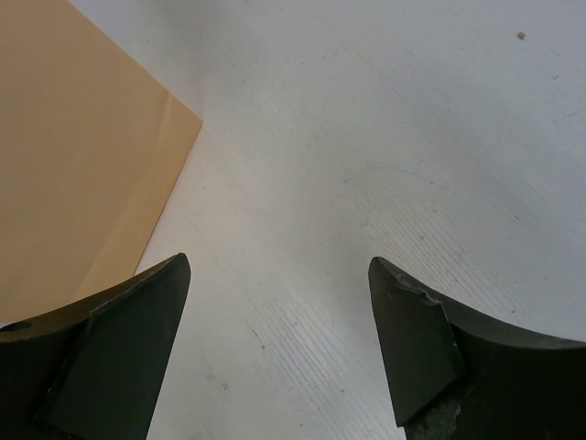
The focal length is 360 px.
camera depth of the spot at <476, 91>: 29 centimeters
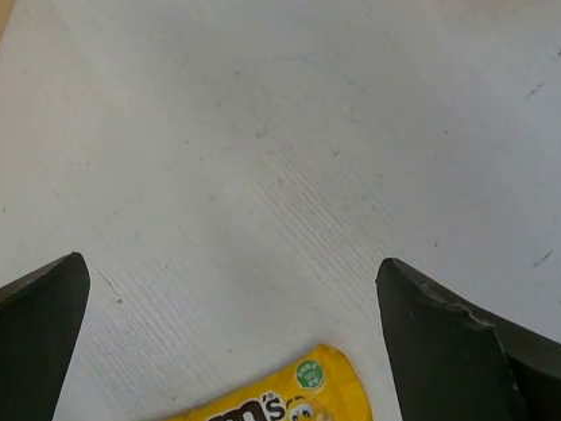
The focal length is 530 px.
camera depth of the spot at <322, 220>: 32 centimeters
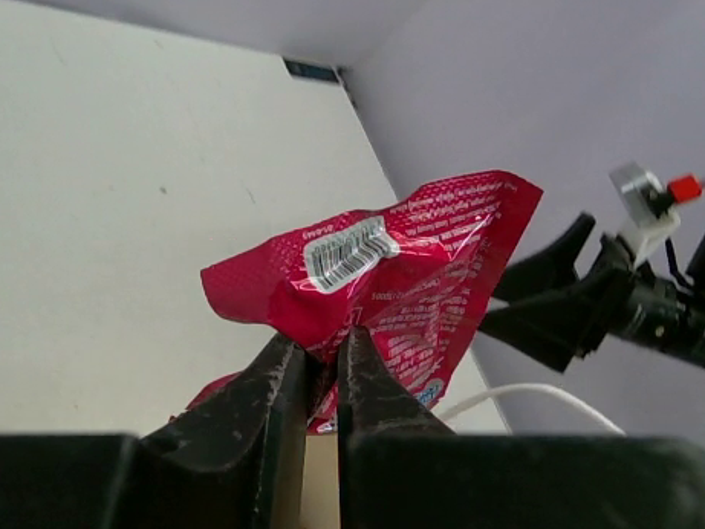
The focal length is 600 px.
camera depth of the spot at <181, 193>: 62 centimeters
